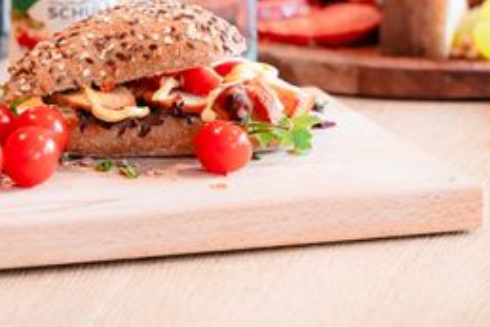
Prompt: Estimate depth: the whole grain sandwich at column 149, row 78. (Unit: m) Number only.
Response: 1.33

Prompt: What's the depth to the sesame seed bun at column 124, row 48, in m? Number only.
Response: 1.32

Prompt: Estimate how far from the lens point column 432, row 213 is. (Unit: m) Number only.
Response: 1.29

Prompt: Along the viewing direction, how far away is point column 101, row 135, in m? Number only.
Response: 1.32

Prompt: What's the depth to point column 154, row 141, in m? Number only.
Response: 1.32

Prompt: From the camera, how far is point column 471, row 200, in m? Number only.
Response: 1.29

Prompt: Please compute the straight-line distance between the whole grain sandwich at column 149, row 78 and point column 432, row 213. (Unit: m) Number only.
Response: 0.14

